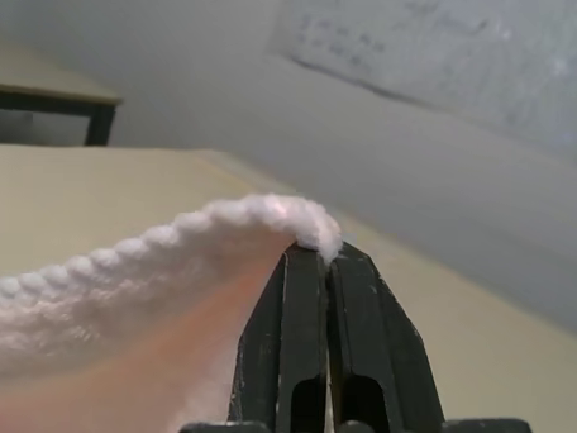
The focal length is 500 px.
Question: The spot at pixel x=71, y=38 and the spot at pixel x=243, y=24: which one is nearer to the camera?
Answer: spot at pixel x=243, y=24

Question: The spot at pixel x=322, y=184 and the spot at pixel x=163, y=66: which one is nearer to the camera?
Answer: spot at pixel x=322, y=184

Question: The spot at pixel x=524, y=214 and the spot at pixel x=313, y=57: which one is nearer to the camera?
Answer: spot at pixel x=524, y=214

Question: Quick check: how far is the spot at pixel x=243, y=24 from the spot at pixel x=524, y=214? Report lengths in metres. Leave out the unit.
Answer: 0.98

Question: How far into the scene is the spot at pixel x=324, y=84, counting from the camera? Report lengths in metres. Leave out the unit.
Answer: 1.41

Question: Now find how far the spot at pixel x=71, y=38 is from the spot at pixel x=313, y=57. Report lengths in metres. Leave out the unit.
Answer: 1.14

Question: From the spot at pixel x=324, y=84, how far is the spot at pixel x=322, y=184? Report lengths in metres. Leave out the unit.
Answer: 0.28

